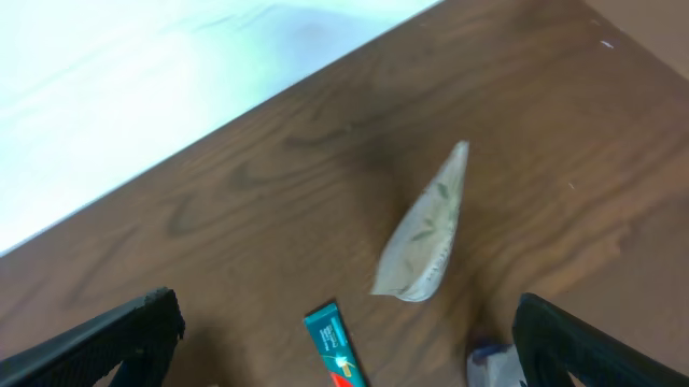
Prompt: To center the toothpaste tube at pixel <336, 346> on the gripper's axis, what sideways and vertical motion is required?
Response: Left: 5mm, down: 186mm

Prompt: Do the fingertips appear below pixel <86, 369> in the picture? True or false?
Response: False

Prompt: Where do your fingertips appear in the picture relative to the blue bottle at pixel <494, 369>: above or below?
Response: Above

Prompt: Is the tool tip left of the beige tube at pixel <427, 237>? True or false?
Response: True

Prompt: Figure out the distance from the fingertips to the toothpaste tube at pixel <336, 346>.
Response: 243mm

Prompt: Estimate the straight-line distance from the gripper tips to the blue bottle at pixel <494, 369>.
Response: 170mm

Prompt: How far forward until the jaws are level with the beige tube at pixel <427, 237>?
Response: 71mm

